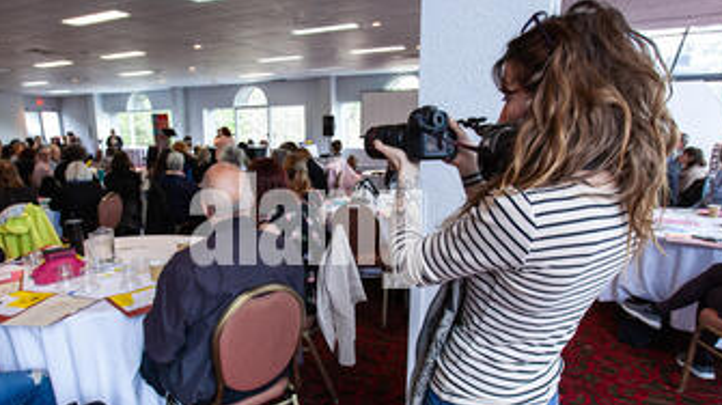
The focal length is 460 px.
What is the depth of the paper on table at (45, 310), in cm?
183.9
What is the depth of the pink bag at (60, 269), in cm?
216.2
